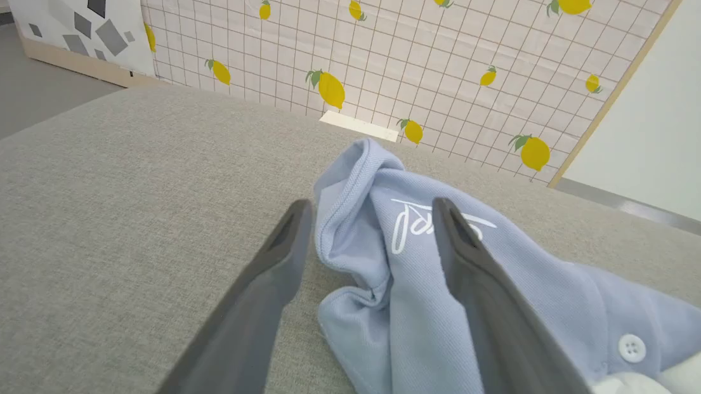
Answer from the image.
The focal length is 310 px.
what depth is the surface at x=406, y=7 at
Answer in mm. 701
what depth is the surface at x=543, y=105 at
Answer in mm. 750
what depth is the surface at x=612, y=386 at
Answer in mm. 128
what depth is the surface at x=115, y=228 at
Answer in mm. 200
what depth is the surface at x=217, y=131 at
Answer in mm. 312
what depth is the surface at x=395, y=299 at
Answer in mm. 150
